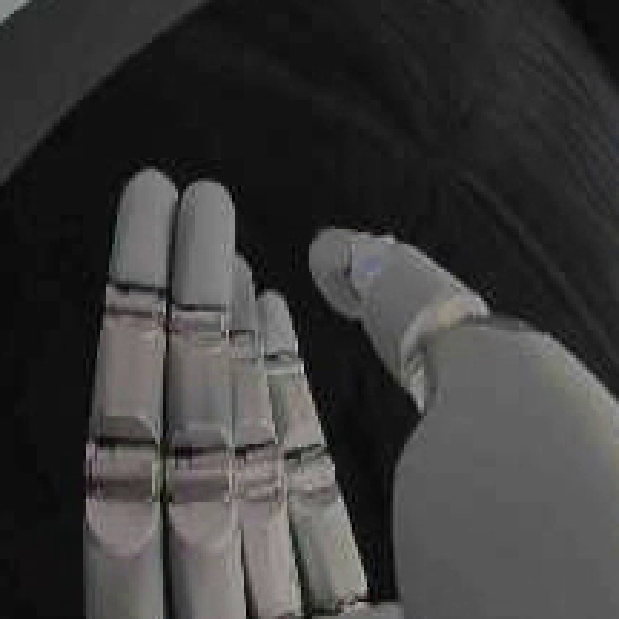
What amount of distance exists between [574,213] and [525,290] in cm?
47.9

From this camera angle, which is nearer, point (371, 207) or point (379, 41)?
point (371, 207)

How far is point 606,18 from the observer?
5.823ft

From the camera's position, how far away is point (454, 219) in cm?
84.6

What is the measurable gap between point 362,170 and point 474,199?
1.039 ft

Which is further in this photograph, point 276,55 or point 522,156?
point 522,156

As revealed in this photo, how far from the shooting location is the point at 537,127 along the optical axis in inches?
45.92

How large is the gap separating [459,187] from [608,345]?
0.658 meters

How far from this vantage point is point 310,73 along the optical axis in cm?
82.3

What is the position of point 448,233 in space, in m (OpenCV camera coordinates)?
(0.306, -0.142, 0.824)

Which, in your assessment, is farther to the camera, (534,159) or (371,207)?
(534,159)

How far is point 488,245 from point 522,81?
2.526 ft

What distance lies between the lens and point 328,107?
2.651 feet

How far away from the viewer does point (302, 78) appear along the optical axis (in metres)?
0.808

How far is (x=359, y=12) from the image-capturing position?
0.962 meters

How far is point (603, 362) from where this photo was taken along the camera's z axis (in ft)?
3.051

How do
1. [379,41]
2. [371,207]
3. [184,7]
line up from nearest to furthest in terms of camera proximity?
[184,7]
[371,207]
[379,41]

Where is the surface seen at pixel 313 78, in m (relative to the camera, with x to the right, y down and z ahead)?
(-0.001, -0.413, 0.821)

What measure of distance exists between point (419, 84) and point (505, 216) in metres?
0.365

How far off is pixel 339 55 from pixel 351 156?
0.254 meters

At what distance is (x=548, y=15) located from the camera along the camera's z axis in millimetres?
1681

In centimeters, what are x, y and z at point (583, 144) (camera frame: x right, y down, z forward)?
(110.9, -60.2, 131.5)

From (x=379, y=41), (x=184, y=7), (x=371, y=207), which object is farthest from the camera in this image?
(x=379, y=41)
